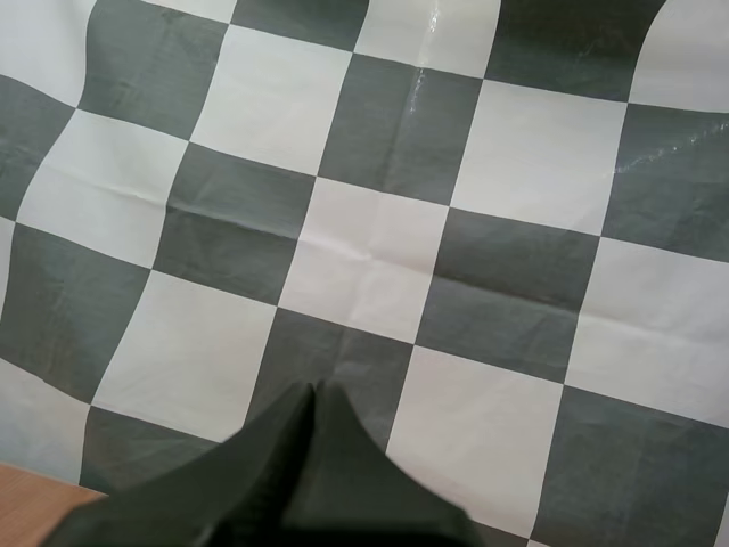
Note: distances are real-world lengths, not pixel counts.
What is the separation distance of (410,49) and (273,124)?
0.184 meters

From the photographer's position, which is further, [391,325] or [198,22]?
[198,22]

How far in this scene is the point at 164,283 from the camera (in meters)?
0.499

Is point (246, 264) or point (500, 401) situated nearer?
point (500, 401)

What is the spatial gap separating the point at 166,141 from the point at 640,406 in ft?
1.927

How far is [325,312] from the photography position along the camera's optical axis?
48.9 centimetres

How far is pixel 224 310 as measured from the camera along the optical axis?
0.492 m

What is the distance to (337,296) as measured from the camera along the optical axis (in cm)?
49.2

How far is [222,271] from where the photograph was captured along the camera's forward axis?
498mm

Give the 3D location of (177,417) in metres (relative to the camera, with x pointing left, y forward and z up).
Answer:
(0.203, 0.471, -0.150)

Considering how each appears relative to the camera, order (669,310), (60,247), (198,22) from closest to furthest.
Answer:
(669,310) < (60,247) < (198,22)

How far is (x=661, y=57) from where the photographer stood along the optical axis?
0.473 meters

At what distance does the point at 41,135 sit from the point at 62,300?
20.0 centimetres

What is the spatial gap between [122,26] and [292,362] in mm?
456

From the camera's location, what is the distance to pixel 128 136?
1.694 ft

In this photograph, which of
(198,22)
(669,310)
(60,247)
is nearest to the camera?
(669,310)

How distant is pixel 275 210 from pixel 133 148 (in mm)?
184

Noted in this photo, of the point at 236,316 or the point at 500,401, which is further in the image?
the point at 236,316

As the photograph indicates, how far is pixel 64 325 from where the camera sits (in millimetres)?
486

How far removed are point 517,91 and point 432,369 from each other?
0.326 metres

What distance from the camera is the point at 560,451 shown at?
0.438 metres

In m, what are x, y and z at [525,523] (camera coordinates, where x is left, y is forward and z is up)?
(-0.158, 0.435, -0.244)

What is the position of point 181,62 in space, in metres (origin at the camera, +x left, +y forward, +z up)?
(0.224, 0.530, 0.261)
